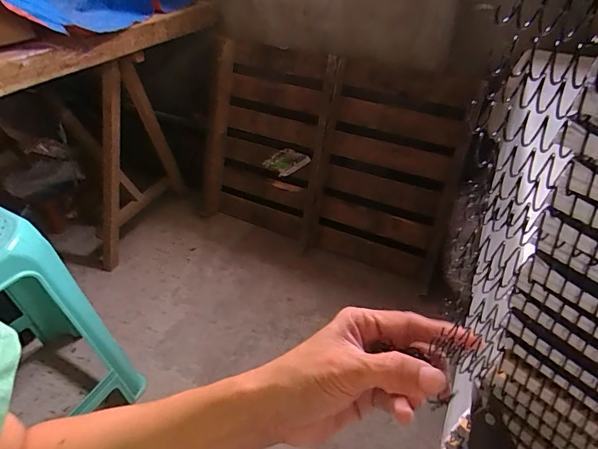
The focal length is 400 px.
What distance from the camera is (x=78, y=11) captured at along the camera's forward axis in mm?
1230

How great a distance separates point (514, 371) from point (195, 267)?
140.9 centimetres

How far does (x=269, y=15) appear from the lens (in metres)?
1.374

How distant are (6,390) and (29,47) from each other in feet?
3.090

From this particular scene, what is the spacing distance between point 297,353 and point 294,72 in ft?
4.325

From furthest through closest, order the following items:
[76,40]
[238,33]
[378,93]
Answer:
1. [238,33]
2. [378,93]
3. [76,40]

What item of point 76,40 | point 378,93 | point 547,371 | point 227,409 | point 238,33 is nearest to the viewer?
point 547,371

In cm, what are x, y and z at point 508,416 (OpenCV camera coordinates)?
(10.9, 9.9, 20.8)

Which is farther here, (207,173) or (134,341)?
(207,173)

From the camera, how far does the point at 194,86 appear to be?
1.575m

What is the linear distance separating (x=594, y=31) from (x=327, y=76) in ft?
4.334

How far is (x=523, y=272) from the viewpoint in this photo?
170 mm

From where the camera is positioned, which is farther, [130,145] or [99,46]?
[130,145]

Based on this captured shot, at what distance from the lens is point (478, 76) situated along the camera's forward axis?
3.791ft

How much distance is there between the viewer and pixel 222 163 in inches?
65.43

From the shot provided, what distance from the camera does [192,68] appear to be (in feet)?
5.016

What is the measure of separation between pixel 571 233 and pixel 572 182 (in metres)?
0.023

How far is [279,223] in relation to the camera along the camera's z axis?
1643 millimetres

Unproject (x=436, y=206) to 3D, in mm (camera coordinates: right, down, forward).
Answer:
(472, -63, 1344)

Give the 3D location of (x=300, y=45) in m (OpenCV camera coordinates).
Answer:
(0.009, -0.644, 1.404)

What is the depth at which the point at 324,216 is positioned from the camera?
1.544 m

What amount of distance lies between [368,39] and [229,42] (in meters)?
0.511

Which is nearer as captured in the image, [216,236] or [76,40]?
[76,40]
